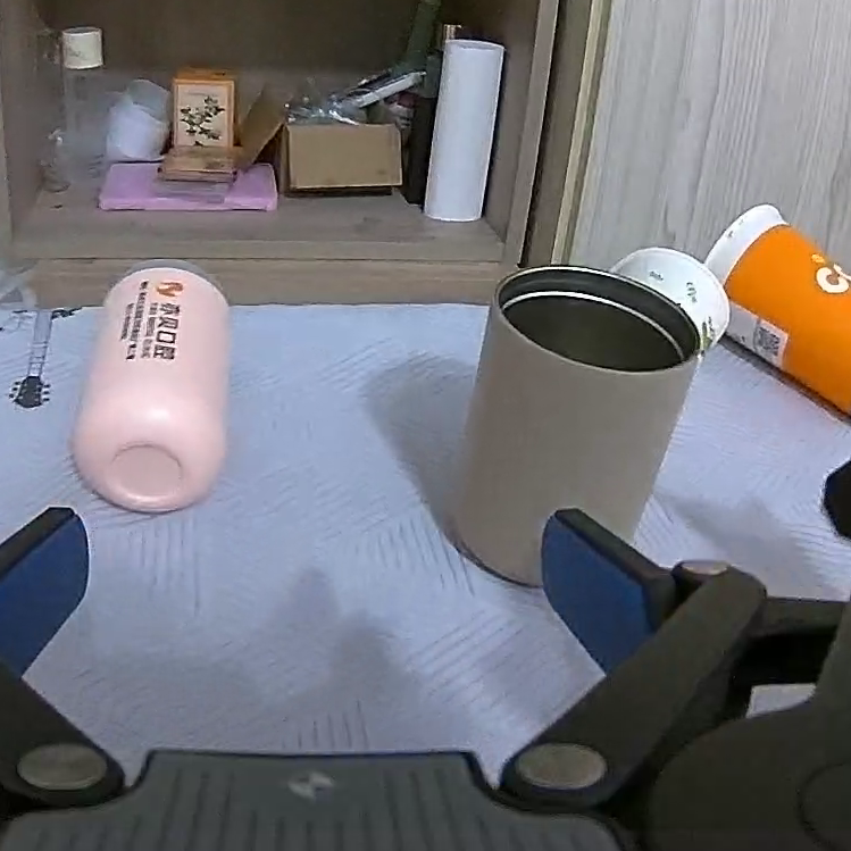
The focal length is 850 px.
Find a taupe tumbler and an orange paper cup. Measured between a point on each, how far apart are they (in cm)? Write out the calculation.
Taupe tumbler: pixel (537, 428), depth ≈ 26.8 cm
Orange paper cup: pixel (803, 316), depth ≈ 41.6 cm
Gap in the image plane ≈ 20.6 cm
Depth gap = 41.6 - 26.8 = 14.8 cm
Distance = √(gap in the image plane² + depth gap²) = √(20.6² + 14.8²) = 25.4 cm
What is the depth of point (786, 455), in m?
0.381
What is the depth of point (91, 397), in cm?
31.0
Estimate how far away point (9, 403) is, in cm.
38.0
